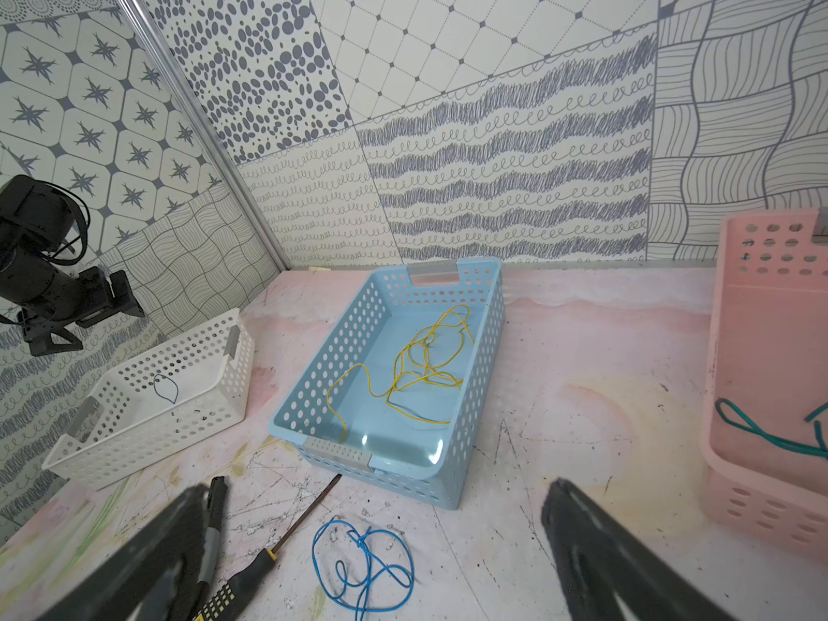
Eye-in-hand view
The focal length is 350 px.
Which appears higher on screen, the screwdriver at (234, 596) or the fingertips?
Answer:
The fingertips
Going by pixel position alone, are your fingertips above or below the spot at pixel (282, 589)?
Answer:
Above
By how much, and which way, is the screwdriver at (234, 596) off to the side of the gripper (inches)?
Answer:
left by 5.1
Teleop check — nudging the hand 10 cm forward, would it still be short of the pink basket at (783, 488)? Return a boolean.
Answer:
False
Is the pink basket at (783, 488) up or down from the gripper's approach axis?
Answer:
down
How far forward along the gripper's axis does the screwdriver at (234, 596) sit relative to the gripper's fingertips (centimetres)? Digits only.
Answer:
11.3
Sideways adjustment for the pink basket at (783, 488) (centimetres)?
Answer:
right by 22.8
